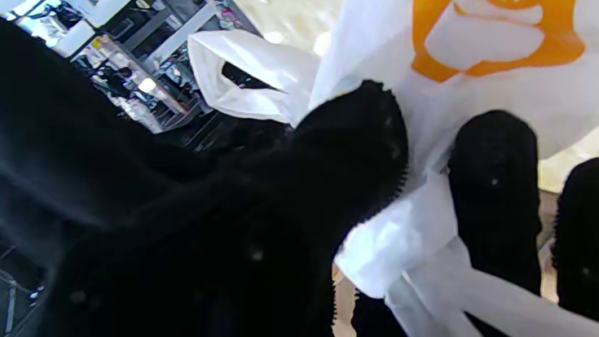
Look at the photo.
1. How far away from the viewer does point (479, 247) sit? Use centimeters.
8.9 cm
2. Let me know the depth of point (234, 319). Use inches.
2.2 in
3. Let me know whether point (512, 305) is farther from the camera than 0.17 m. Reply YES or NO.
NO
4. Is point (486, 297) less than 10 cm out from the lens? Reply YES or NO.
YES
